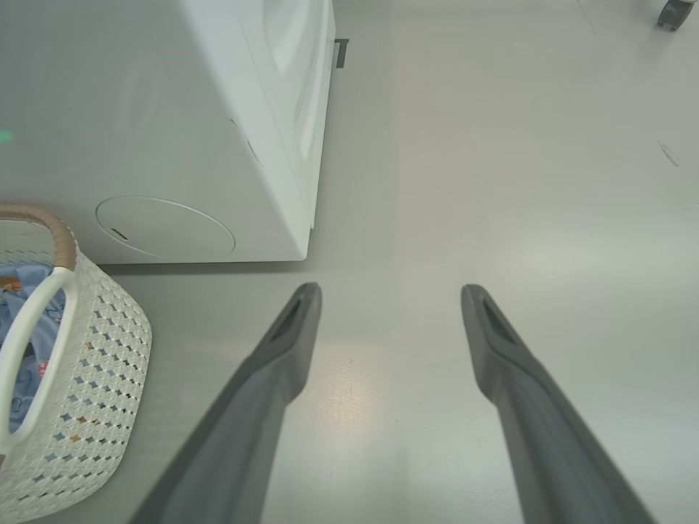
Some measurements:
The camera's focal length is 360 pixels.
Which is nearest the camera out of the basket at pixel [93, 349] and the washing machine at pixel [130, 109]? the washing machine
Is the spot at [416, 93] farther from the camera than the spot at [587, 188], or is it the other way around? the spot at [416, 93]
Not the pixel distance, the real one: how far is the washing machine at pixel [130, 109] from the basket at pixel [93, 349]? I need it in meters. around 0.165 m
